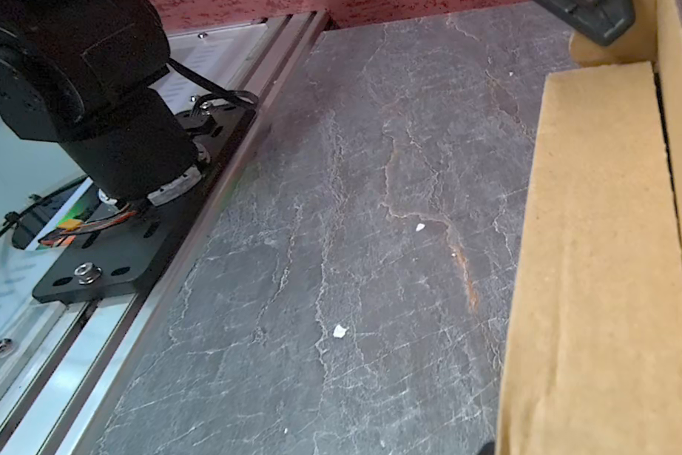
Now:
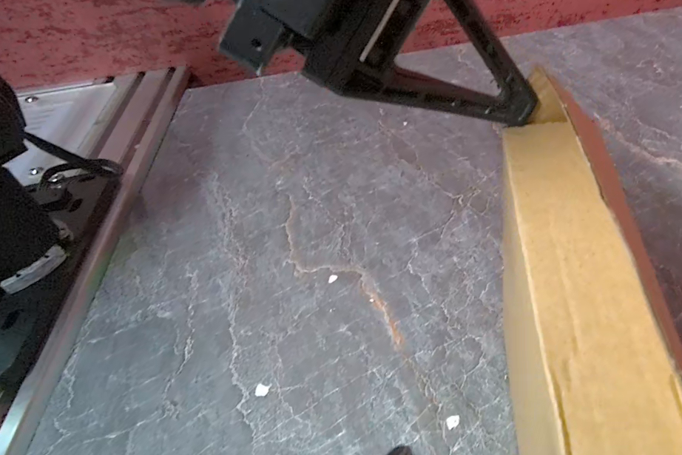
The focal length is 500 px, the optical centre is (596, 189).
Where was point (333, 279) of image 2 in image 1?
[420, 227]
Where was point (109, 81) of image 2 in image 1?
[263, 22]
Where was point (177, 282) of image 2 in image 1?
[286, 212]
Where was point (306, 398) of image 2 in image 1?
[378, 348]
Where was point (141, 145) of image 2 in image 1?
[278, 81]
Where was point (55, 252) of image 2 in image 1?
[193, 172]
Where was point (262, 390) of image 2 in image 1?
[339, 331]
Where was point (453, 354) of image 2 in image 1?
hidden
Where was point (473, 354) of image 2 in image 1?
hidden
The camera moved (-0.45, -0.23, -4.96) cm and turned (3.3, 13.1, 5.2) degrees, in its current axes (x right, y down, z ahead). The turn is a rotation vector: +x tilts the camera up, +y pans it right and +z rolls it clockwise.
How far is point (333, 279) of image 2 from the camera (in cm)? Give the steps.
Match in image 1: (420, 227)
Lens distortion: small
Corrected for the turn = (420, 227) rotated by (-3.3, -13.1, -5.2) degrees = (282, 286)
Shift in x = 282 - 333 = -51 px
Pixels from centre = 282 - 596 = -314 px
Depth = (focal length · move right - pixels from centre · move ahead) / shift = (500 · (-0.45) - (-314) · (-4.96)) / (-51) = (-225 - 1557.44) / (-51) = -1782.44 / (-51) = 34.9 cm
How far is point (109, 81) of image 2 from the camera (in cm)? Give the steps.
Match in image 1: (263, 22)
Lens distortion: small, but non-square pixels can throw off triangulation
Depth by eye ≈ 56.2 cm
